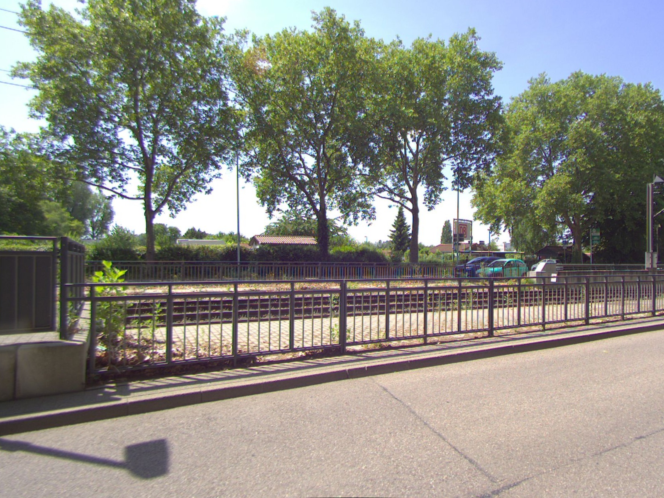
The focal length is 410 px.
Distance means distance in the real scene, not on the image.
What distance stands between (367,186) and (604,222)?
3315cm

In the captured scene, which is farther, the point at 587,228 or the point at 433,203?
the point at 587,228

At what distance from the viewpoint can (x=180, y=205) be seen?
32389mm

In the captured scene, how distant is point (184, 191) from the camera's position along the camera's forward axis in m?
31.1

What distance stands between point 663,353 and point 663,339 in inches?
52.7

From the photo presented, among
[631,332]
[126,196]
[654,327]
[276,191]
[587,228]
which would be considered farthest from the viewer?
[587,228]

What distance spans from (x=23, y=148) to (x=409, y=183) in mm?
27577

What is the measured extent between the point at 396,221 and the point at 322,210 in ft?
139

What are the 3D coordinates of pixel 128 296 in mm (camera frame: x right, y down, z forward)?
(-2063, 465, 4273)

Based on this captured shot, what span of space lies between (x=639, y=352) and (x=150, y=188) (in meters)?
30.4

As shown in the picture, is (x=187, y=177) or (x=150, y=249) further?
(x=187, y=177)

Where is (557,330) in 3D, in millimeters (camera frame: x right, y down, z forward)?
(4086, 1414, 7165)

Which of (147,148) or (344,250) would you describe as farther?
(344,250)

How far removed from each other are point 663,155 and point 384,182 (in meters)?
31.4

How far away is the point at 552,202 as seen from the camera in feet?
134

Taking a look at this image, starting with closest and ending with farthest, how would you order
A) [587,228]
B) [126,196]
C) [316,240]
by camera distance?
[126,196]
[316,240]
[587,228]

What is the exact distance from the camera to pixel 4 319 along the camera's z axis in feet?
12.6

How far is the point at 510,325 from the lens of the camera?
6.98m

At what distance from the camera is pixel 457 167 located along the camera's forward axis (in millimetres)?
34880

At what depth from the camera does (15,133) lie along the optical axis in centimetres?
2426

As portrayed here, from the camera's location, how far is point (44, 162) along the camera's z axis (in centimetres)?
2554

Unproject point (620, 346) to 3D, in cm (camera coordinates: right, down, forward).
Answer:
(477, 155, 650)

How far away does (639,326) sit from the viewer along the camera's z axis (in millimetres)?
7920
